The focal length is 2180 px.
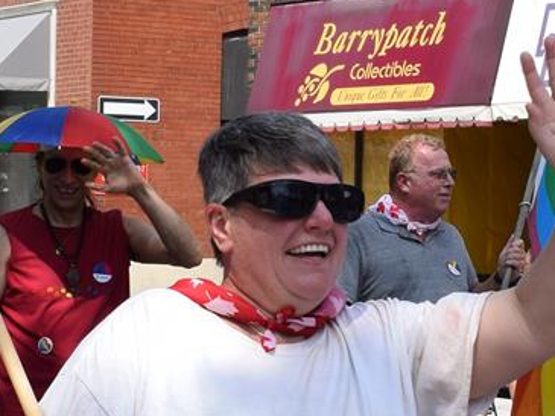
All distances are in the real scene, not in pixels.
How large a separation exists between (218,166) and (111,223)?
3797 millimetres

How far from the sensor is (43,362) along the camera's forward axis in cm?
682

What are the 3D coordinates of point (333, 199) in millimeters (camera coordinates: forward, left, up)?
(3196, -83, 12)

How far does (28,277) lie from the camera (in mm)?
6786

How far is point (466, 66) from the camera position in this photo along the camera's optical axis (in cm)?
2004

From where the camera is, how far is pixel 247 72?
24.2 metres

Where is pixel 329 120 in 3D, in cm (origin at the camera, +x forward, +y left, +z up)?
(2172, -52, 87)

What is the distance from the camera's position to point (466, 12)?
2033 cm

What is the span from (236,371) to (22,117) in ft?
13.3

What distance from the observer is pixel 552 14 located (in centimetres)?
1929

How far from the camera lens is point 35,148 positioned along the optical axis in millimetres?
7008

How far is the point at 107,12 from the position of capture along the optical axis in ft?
86.2

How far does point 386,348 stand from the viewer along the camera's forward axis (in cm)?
327

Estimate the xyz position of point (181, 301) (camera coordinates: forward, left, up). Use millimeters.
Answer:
(3206, 139, -137)
